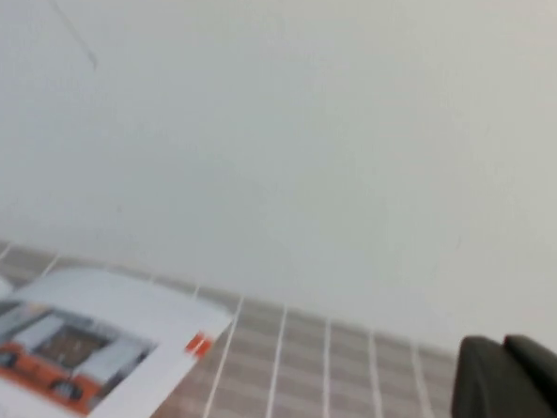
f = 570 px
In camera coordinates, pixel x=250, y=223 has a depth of 58.5 cm.
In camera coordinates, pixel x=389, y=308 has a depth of 61.0 cm.
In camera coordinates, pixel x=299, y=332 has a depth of 56.7 cm.
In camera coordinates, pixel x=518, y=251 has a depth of 58.1 cm.
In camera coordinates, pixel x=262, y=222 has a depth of 58.4 cm.
